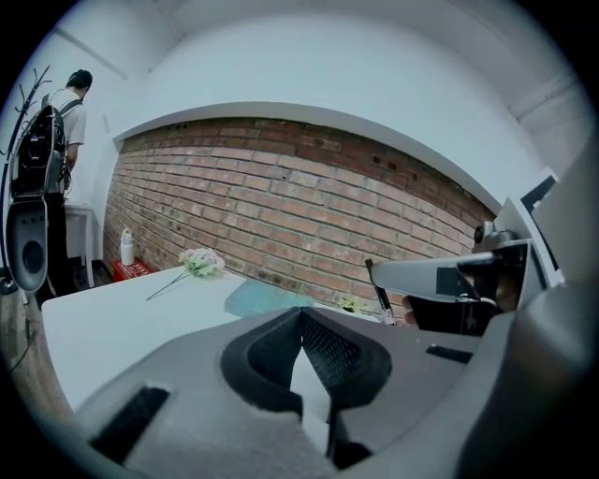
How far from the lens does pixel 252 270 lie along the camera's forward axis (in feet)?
1.843

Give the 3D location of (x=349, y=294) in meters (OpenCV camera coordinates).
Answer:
(0.201, 0.223, 0.528)

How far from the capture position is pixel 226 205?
56.6cm

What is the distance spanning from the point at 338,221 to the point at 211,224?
1.785ft

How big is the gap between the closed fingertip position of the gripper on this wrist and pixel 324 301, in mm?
480

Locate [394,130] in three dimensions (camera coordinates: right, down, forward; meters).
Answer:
(0.326, -0.373, 0.358)

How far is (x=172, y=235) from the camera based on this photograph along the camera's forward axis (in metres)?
0.601

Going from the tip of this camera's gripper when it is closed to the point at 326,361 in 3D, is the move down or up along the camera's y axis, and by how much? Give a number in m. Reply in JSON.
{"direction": "down", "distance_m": 0.023}

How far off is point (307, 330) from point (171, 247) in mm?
859

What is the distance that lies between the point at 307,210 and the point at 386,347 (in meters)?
0.513

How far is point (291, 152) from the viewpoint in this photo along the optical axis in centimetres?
53.4

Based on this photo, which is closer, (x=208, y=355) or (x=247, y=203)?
(x=208, y=355)

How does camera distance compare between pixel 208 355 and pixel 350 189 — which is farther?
pixel 350 189

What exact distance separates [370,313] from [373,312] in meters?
0.018

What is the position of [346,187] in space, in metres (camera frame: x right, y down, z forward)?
(0.185, -0.201, 0.519)

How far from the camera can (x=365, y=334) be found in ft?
0.198

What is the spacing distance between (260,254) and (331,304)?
35.2cm

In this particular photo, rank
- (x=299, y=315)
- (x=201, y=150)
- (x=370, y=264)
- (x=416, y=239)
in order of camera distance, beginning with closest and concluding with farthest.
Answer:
(x=299, y=315), (x=370, y=264), (x=416, y=239), (x=201, y=150)

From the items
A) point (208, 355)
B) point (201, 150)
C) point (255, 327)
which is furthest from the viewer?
point (201, 150)

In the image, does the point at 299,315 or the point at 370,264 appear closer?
the point at 299,315

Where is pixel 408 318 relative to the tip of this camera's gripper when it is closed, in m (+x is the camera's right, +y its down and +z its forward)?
(0.107, 0.031, 0.005)

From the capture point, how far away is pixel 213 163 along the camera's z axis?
1.867 feet

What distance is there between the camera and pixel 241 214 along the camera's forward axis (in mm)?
560

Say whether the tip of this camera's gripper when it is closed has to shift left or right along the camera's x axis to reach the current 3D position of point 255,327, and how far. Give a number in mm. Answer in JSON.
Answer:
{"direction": "left", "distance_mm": 33}

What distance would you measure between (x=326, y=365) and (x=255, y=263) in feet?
1.735

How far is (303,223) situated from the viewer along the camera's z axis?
537 millimetres

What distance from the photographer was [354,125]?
419 mm
